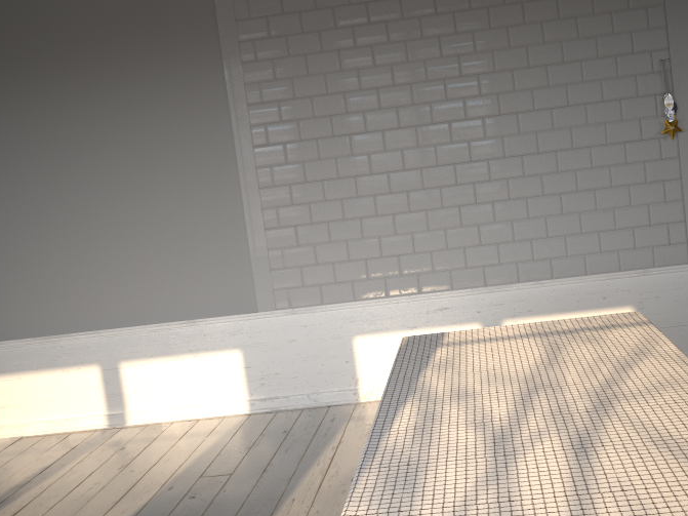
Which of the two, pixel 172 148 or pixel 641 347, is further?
pixel 172 148

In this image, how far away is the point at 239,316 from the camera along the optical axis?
5.38 metres

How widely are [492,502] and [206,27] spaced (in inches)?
165

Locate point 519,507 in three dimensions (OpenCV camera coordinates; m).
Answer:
(0.30, 0.42, 1.53)

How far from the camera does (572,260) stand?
5.08 metres

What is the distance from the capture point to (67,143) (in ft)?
17.8

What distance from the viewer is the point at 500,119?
198 inches

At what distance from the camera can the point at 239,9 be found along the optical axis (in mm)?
5170

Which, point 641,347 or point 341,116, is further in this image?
point 341,116

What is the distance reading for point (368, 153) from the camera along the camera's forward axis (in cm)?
519

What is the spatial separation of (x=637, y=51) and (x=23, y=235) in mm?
3721

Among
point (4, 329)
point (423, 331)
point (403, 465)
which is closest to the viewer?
point (403, 465)

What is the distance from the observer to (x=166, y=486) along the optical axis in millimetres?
4344

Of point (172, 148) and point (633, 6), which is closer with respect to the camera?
point (633, 6)

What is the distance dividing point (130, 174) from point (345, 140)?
4.23ft

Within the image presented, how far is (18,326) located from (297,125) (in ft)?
6.88

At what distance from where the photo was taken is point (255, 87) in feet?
17.1

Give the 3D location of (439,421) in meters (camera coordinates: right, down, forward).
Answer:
(0.22, 0.37, 2.08)

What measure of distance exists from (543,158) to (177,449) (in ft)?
8.38

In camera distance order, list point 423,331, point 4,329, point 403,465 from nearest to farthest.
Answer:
point 403,465 → point 423,331 → point 4,329

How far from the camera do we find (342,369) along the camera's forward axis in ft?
17.6

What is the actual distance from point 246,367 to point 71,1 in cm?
236

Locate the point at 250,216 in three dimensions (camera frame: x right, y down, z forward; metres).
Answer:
(-0.54, -0.24, 5.31)
